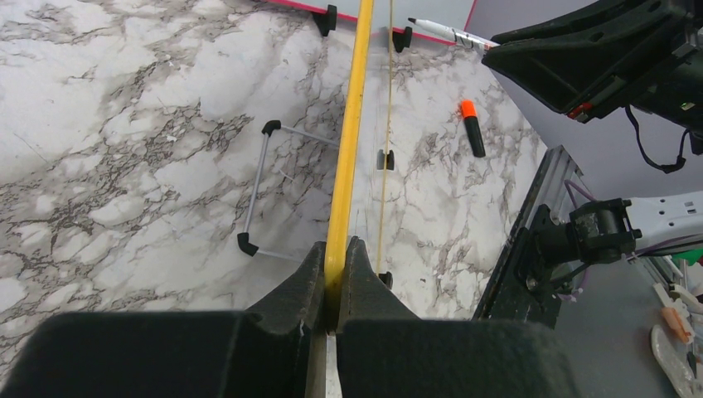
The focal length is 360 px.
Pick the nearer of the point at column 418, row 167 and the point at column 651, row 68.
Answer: point at column 651, row 68
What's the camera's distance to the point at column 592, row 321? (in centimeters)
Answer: 65
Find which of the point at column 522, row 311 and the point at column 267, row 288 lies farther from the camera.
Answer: point at column 522, row 311
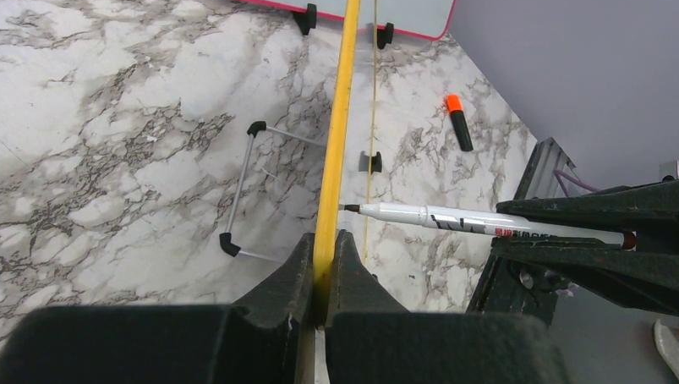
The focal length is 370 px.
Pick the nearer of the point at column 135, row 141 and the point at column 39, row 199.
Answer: point at column 39, row 199
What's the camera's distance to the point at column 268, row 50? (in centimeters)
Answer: 47
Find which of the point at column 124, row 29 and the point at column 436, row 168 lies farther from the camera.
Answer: point at column 436, row 168
